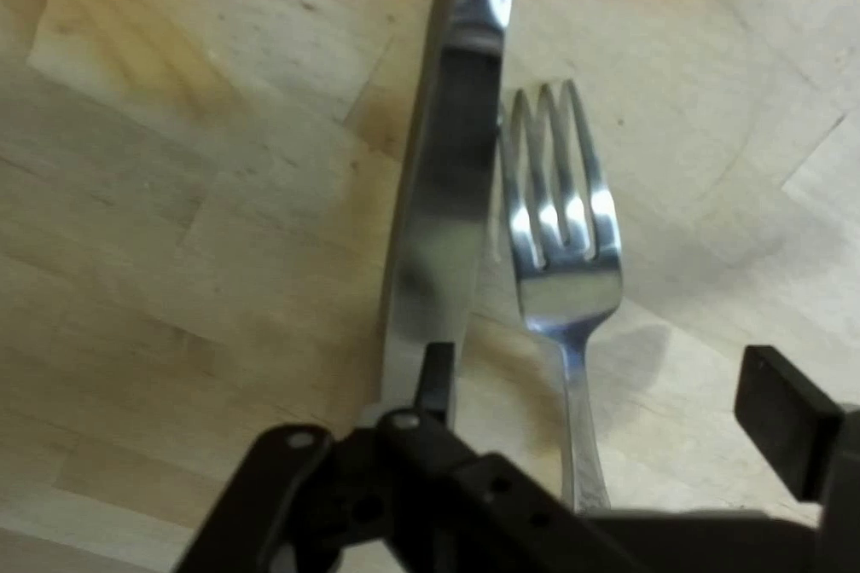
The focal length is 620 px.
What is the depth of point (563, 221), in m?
0.151
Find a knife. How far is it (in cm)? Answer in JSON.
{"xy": [439, 225], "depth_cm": 15.7}
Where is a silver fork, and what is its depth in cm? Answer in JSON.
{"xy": [569, 290], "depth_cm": 15.8}
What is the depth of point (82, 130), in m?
0.140
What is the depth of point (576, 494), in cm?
20.9
